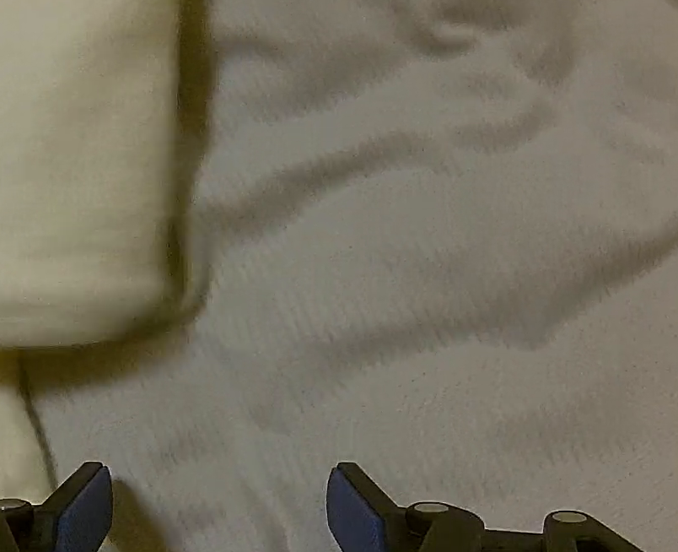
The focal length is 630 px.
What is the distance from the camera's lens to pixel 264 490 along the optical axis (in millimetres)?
134

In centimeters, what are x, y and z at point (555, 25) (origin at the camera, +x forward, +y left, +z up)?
(18.8, -7.3, 8.1)

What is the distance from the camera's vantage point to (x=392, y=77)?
173mm

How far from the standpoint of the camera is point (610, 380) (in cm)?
14.5

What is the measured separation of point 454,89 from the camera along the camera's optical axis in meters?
0.172

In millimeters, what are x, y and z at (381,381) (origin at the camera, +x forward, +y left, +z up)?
(143, -10, -24)

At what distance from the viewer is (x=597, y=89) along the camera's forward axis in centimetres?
17.8

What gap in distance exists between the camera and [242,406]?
140 millimetres

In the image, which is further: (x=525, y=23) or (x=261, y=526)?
(x=525, y=23)

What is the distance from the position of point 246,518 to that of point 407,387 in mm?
47

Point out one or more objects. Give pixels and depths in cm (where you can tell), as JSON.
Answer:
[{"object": "bare bedsheet", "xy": [514, 184], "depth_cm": 16.0}, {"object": "sweater", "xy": [9, 118]}]

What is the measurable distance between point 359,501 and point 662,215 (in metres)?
0.117

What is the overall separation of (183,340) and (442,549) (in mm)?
86

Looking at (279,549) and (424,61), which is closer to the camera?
(279,549)

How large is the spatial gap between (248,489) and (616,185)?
0.124m

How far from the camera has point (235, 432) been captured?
0.138 metres

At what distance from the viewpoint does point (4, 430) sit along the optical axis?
136 mm
